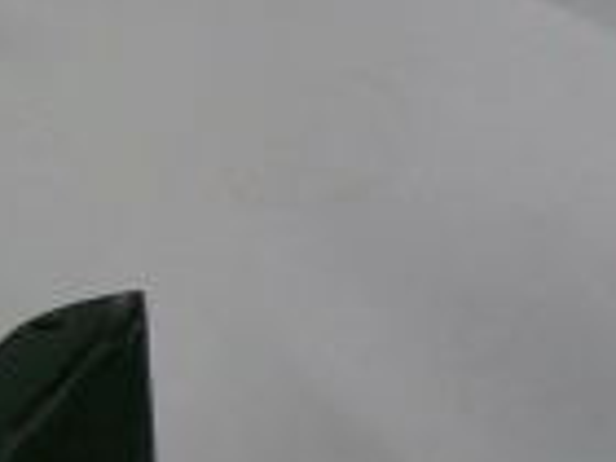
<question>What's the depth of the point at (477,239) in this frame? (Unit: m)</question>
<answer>0.17</answer>
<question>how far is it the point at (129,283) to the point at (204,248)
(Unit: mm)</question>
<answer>15</answer>
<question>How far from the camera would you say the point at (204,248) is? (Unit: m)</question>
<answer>0.18</answer>
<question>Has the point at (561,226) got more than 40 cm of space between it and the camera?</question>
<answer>No.</answer>
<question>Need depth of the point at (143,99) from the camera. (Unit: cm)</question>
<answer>21</answer>
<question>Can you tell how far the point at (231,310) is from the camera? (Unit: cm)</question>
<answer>17</answer>
